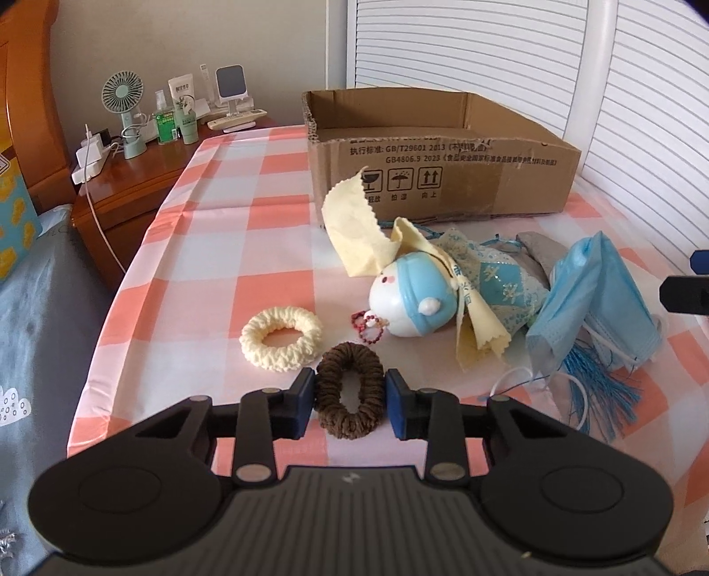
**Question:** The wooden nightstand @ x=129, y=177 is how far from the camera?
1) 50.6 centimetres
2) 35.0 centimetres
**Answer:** 1) 50.6 centimetres

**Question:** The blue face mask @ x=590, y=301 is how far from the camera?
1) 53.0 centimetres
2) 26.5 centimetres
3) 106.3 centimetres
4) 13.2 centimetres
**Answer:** 4) 13.2 centimetres

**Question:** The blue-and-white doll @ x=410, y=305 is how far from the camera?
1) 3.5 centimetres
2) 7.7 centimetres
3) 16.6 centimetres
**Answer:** 3) 16.6 centimetres

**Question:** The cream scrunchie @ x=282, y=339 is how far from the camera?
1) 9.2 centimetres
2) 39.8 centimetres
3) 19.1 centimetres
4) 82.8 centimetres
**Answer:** 3) 19.1 centimetres

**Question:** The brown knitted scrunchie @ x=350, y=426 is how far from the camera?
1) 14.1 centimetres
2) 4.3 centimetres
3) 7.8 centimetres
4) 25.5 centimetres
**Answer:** 1) 14.1 centimetres

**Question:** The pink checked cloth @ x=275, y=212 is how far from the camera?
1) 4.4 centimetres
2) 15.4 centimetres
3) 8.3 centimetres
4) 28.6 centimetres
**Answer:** 4) 28.6 centimetres

